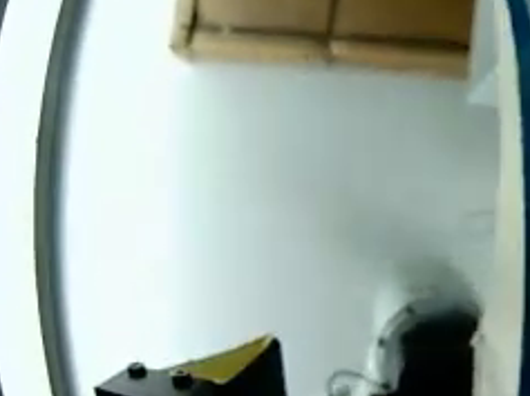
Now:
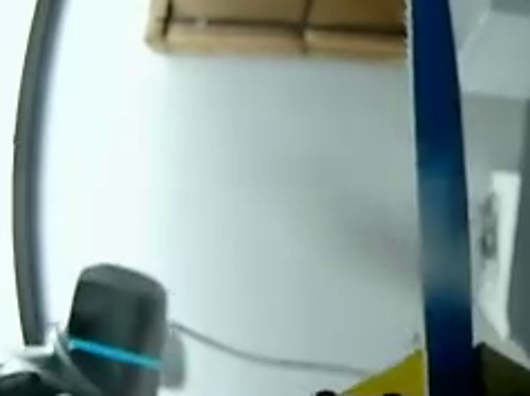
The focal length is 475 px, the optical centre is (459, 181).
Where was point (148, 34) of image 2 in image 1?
[173, 41]
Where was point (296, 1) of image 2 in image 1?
[321, 11]
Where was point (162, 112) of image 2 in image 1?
[186, 119]
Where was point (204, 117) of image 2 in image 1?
[229, 124]
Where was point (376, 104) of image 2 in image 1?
[400, 114]
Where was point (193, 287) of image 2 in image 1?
[215, 291]
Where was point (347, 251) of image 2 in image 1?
[369, 258]
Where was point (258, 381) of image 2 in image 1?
hidden
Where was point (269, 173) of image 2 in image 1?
[293, 180]
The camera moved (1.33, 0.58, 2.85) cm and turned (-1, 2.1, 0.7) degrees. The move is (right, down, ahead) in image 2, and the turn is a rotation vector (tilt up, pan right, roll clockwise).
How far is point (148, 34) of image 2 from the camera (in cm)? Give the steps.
Match in image 1: (173, 41)
Lens distortion: too large to triangulate
Depth by eye ≈ 131.6 cm
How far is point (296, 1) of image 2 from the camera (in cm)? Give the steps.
Match in image 1: (321, 11)
Lens distortion: too large to triangulate
Depth by eye ≈ 137.9 cm
